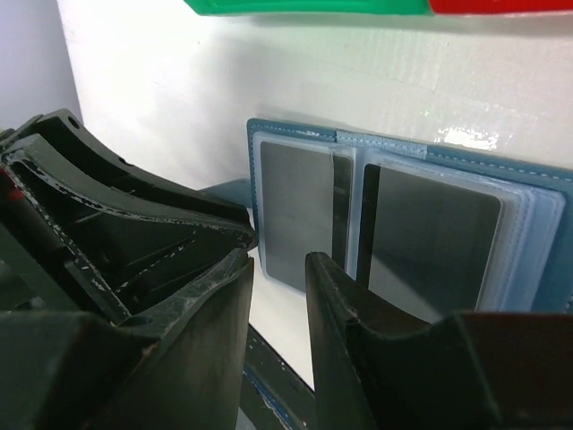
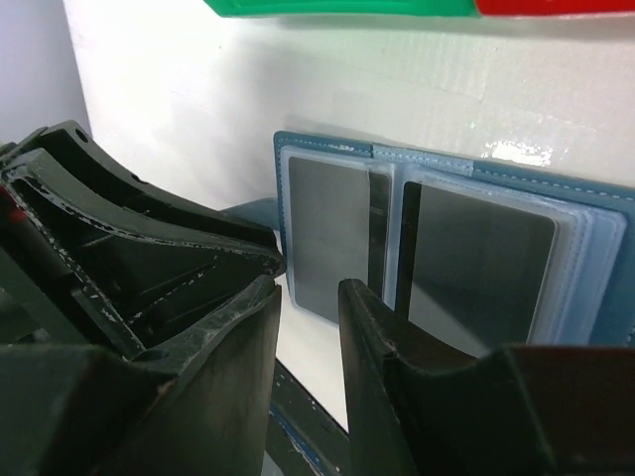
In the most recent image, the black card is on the right.
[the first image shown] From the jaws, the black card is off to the right as seen in the photo.
